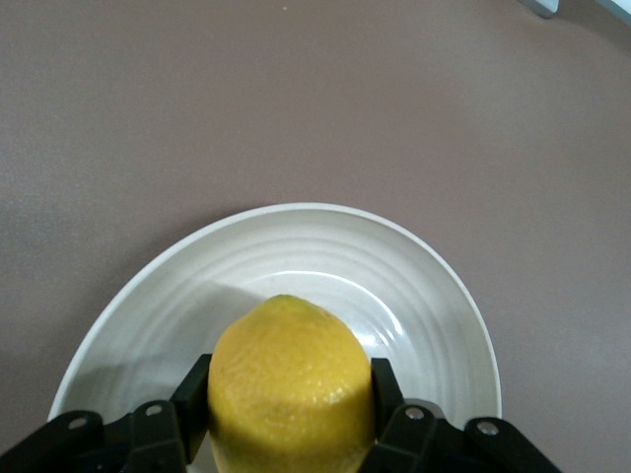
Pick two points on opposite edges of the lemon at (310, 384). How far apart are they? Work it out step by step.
Actual size ≈ 5.6 cm
Edge pixels: (208, 384), (370, 384)
Size in the image = 370 - 208 = 162 px
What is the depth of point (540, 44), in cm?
25.7
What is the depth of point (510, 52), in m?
0.246
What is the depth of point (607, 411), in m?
0.258
